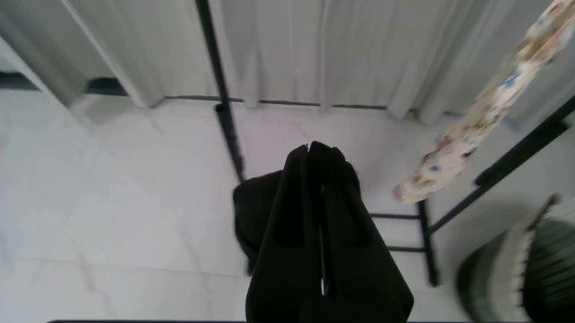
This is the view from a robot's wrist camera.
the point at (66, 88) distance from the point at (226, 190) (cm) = 97
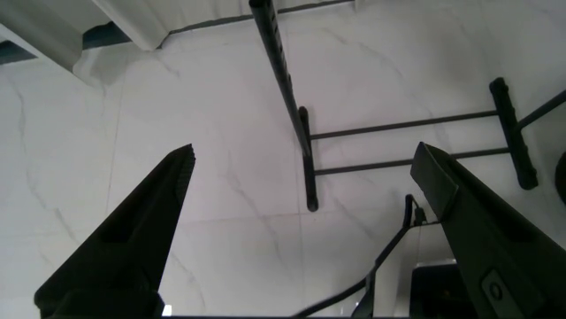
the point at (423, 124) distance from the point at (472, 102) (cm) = 20
